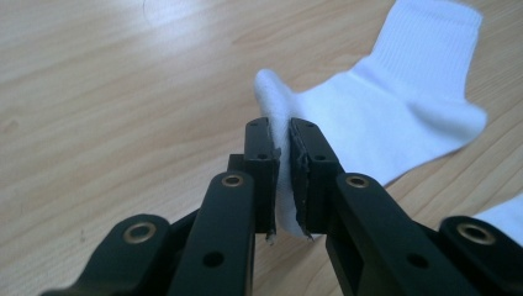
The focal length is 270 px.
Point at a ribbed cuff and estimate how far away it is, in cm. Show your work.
Pixel: (427, 40)
Edge pixels: (380, 32), (473, 55)
Span in pixels = √((473 − 380)² + (55 − 32)²) = 96 px
Actual span ≈ 7.5 cm
Depth = focal length × actual span / span in pixels = 270 × 7.5 / 96 = 21.1 cm
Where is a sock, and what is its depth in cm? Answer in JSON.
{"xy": [391, 111], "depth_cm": 18.0}
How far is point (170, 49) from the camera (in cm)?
20.0
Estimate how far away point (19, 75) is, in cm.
18.2
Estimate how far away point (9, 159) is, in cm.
15.5
